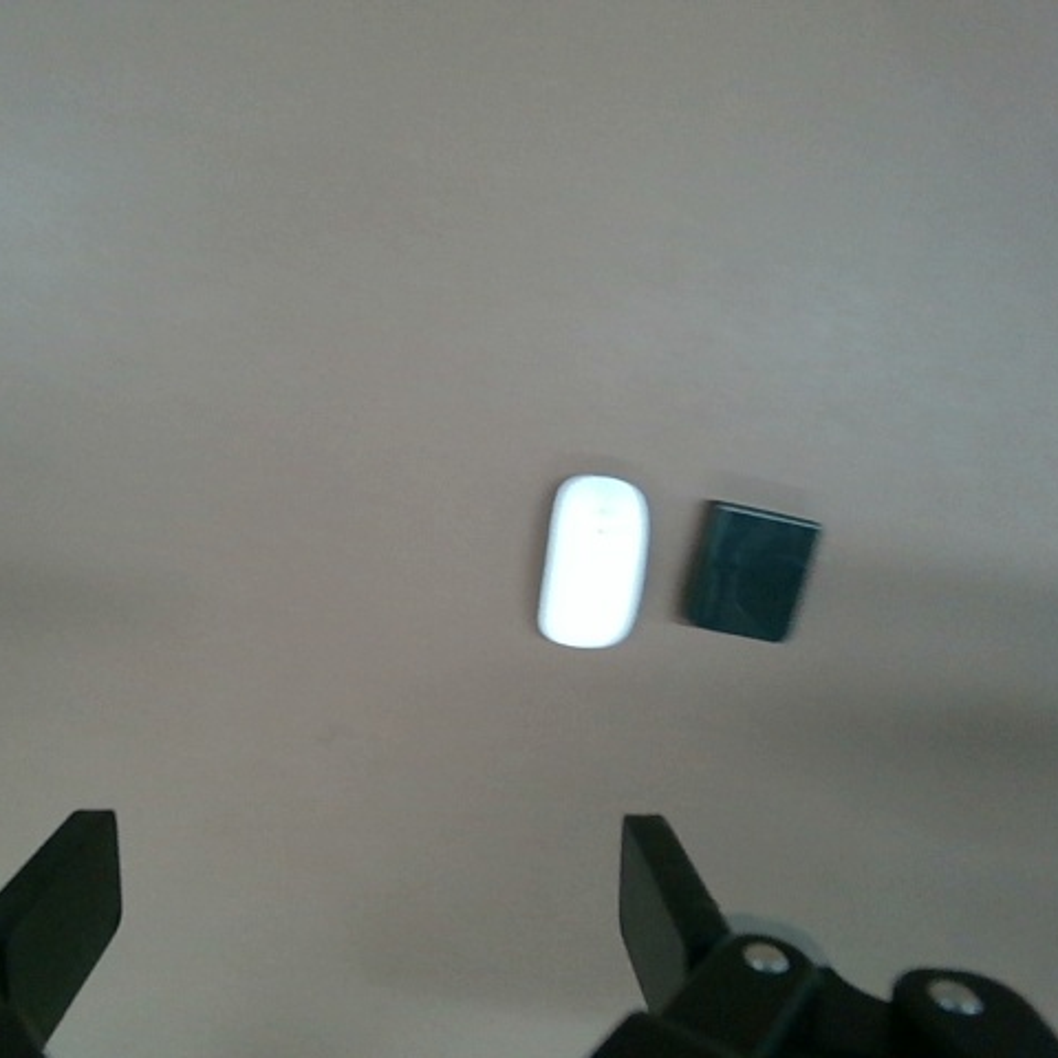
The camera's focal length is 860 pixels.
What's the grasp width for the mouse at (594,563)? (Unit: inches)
It measures about 2.6 inches.
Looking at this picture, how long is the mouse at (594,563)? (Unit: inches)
I'd say 4.5 inches.
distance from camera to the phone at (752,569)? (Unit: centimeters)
Its depth is about 56.2 centimeters.
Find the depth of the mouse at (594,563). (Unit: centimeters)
The depth is 54.3 centimeters.
